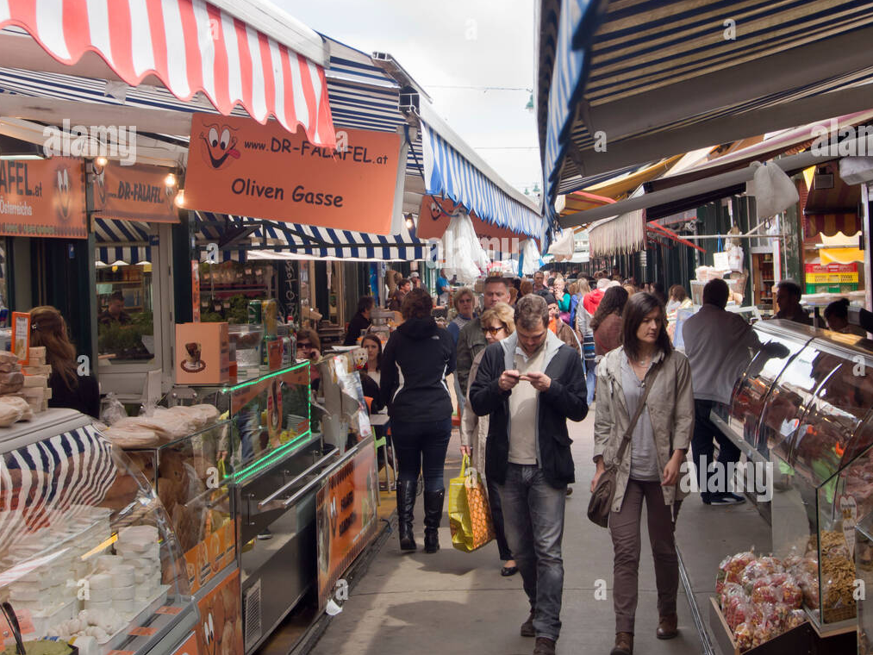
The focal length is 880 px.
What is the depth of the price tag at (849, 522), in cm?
358.4
